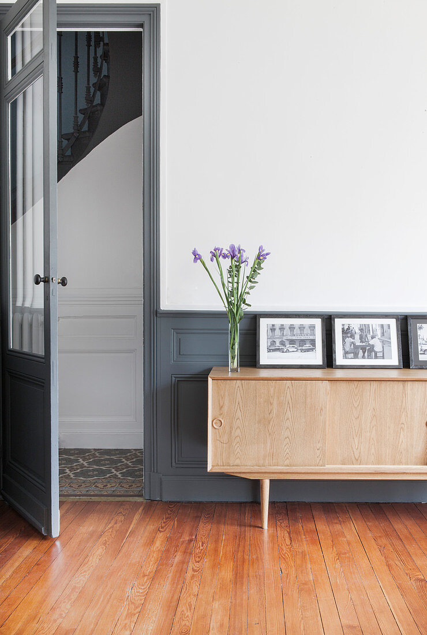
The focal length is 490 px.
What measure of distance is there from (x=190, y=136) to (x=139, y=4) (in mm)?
760

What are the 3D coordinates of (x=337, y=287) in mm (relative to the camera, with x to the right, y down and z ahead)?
(686, -165, 2742)

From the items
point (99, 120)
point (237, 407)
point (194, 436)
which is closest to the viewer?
point (237, 407)

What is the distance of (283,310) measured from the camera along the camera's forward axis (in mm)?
2729

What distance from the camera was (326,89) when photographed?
270 centimetres

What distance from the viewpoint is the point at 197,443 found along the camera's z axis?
2768mm

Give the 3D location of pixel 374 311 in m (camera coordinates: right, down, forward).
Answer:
(0.89, -0.03, 2.74)

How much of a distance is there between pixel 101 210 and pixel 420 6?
237cm

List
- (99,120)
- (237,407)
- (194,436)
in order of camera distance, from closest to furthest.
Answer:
1. (237,407)
2. (194,436)
3. (99,120)

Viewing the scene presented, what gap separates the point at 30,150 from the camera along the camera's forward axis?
98.4 inches

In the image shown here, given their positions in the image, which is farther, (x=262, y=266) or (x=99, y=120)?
(x=99, y=120)

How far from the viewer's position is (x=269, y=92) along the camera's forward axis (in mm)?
2697

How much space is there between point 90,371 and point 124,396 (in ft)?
1.05

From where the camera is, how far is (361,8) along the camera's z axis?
2668 millimetres

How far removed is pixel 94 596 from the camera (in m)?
1.83

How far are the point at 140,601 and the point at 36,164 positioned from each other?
6.57 ft

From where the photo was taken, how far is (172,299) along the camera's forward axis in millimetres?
2762

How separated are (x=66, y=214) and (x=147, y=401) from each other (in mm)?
1694

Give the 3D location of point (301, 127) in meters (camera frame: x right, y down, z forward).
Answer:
(0.48, -1.04, 2.71)

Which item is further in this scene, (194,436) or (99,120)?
(99,120)

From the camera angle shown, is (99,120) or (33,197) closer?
(33,197)

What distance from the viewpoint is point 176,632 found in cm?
163

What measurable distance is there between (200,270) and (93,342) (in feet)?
4.49
